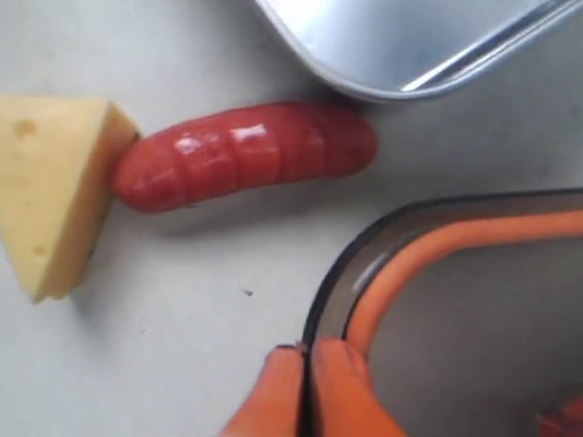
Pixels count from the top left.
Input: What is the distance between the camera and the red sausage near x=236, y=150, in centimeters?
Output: 18 centimeters.
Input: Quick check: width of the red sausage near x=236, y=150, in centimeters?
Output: 3 centimeters.
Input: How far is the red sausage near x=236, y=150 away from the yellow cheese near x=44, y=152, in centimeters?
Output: 6 centimeters.
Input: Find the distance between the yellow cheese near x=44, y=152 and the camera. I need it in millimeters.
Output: 176 millimeters.
